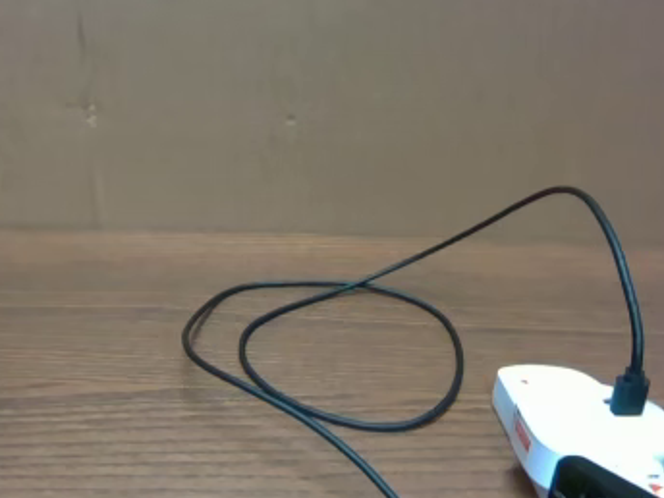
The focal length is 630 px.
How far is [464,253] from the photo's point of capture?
62.4 cm

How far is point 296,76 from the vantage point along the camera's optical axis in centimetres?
58.2

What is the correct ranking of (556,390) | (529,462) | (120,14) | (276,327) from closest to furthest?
(529,462) → (556,390) → (276,327) → (120,14)

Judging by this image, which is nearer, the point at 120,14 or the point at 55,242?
the point at 120,14

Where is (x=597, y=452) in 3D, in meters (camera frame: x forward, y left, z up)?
(0.308, -0.121, -0.095)

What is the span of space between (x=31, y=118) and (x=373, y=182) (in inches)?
13.39

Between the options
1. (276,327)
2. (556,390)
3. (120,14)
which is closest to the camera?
(556,390)

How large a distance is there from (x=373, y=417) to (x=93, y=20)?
0.424 metres

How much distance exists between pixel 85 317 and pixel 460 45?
1.320 feet

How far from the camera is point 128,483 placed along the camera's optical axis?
325 millimetres

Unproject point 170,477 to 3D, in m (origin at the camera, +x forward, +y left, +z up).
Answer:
(0.332, 0.088, -0.125)

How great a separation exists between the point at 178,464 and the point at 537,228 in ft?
1.488

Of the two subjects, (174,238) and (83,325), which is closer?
(83,325)

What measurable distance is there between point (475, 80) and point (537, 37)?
61 mm

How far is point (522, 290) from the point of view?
22.07 inches

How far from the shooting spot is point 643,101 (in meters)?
0.617

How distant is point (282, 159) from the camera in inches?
24.12

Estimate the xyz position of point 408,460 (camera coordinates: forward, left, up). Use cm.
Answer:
(36.2, -4.2, -12.0)

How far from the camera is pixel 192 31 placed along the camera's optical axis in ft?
1.833

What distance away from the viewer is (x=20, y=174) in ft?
1.958

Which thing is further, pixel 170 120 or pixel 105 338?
pixel 170 120

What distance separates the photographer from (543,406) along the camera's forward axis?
1.117ft

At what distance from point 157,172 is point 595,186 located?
429mm
